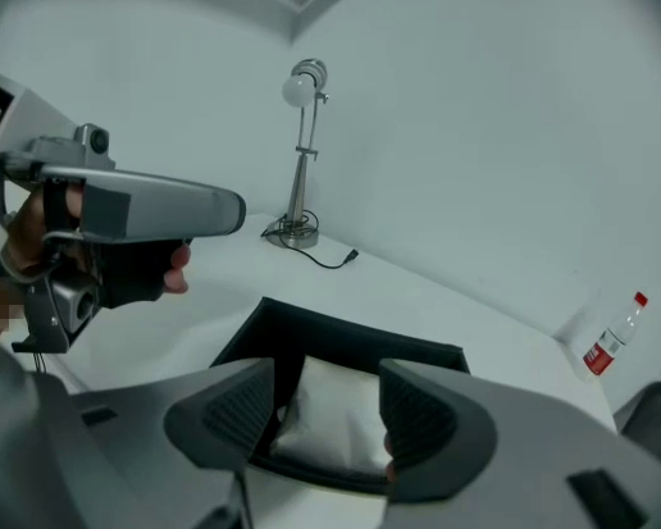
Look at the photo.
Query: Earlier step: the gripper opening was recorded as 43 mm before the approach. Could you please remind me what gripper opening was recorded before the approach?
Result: The recorded gripper opening was 43 mm.
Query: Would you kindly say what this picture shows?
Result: The picture shows a gripper's view of a white tabletop where a pale, shiny item sits in a dark open container, with other everyday objects nearby.
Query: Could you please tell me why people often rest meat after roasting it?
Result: Resting helps the meat keep more of its juices when it is sliced.
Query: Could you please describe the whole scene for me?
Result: A white table stands against pale walls, with a metal lamp, a bottle and an open black container holding a silvery-white item on it. Gripper jaws reach in from the bottom of the view, and a hand holds another grey gripper device on the left.
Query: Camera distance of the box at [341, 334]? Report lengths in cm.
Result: 17.1
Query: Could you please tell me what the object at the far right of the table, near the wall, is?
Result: It is a clear plastic bottle with a red cap and a red label.
